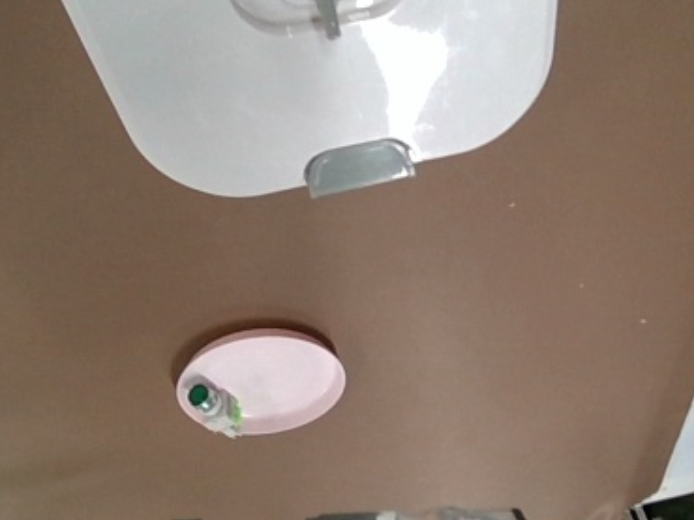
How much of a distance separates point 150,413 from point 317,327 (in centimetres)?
23.2

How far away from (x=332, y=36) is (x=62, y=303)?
44.4cm

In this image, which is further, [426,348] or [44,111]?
[426,348]

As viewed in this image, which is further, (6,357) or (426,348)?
(426,348)

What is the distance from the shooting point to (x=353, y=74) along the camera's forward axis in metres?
0.392

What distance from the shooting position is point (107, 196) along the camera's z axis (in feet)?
2.033

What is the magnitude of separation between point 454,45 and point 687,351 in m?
0.711

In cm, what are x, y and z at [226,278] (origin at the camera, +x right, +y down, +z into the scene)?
(-11.4, 1.9, 70.8)

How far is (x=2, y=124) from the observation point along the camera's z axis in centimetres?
55.9

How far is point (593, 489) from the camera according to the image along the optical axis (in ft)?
3.953

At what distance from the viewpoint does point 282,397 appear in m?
0.844

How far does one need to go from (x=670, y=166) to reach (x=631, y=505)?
848mm

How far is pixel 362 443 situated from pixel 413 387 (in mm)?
135

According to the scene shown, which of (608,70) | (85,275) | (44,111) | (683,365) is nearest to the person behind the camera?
(44,111)

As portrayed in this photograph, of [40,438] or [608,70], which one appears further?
[40,438]

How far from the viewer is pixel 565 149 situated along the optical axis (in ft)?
2.128

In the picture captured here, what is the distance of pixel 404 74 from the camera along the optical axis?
15.58 inches

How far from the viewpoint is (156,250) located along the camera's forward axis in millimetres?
670

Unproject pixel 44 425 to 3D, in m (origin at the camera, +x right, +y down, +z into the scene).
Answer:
(-0.338, 0.186, 0.833)

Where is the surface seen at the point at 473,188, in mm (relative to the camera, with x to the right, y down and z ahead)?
(117, -65, 667)

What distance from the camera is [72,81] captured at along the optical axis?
54.2 cm

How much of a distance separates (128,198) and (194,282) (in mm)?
115

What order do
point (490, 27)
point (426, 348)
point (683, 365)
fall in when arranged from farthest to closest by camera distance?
point (683, 365), point (426, 348), point (490, 27)
